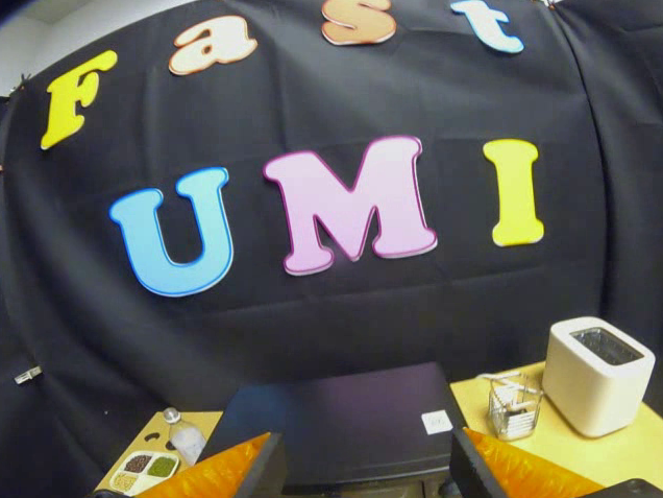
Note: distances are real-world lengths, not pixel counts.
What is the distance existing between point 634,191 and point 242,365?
1.259 meters

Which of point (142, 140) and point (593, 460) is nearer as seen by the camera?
point (593, 460)

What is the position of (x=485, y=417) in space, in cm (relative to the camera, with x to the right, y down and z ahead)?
(28.7, 35.3, 51.8)

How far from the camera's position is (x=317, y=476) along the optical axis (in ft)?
0.858

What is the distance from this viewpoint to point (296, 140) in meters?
0.784

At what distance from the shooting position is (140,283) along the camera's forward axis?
2.658ft

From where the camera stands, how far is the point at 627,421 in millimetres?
324

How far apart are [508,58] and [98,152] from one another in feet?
3.972

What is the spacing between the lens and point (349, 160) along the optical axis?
0.784 m

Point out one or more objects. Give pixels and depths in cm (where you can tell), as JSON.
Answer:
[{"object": "wire basket", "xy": [515, 407]}, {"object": "toaster oven", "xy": [343, 427], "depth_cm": 33.9}, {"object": "divided dish", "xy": [144, 471], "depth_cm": 46.2}]

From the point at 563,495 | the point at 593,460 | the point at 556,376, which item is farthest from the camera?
the point at 556,376

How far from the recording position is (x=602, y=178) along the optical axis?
786 millimetres

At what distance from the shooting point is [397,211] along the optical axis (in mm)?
788

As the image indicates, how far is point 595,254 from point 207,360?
3.818 ft

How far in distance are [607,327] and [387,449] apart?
479 millimetres

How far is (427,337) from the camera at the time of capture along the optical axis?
31.59 inches

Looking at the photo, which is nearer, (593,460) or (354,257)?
(593,460)

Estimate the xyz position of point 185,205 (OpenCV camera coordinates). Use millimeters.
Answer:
(-363, -135, 794)
